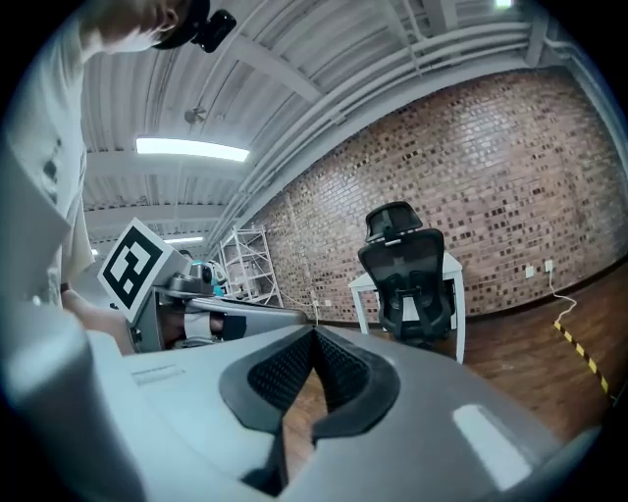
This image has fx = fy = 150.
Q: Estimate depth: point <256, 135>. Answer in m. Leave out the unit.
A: 1.70
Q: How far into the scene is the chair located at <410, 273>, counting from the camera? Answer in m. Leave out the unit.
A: 0.79
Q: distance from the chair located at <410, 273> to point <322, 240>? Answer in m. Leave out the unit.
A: 1.31
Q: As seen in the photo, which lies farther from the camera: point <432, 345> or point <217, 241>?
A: point <217, 241>
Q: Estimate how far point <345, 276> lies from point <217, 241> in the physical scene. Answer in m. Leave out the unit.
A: 4.51
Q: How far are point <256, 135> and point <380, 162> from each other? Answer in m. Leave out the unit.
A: 1.71
